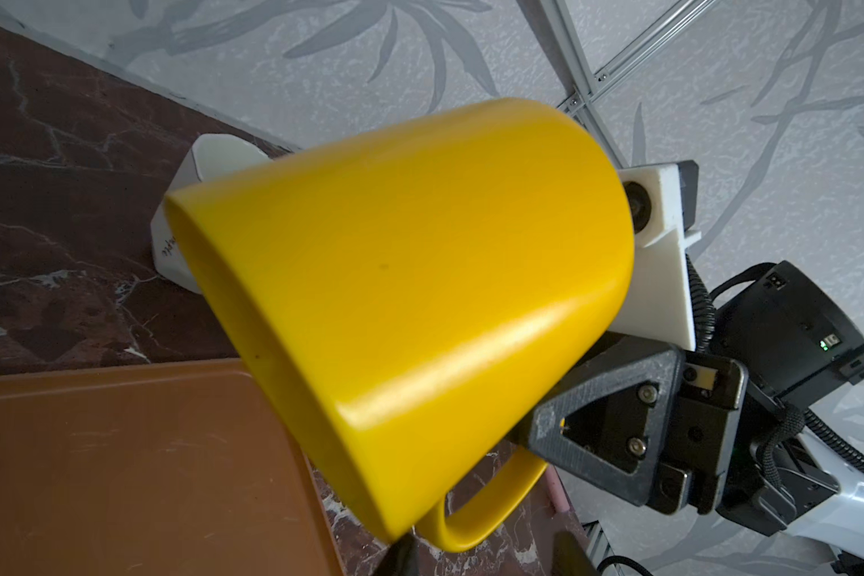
Which way — right or left — should the gripper move to line up with the orange tray at (141, 550)? Answer in JSON. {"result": "left"}
depth check: moving the yellow mug to the orange tray at (141, 550), does it go closer to the camera or farther from it? Answer in JSON. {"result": "farther"}
As seen in this image, should the gripper go up or down to move away from the yellow mug? Answer in JSON. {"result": "down"}
To head to the orange tray at (141, 550), should the yellow mug move down or up in the image? Answer in JSON. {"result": "down"}
Horizontal direction for moving the orange tray at (141, 550) to the yellow mug? (left/right)
Answer in JSON. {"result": "right"}
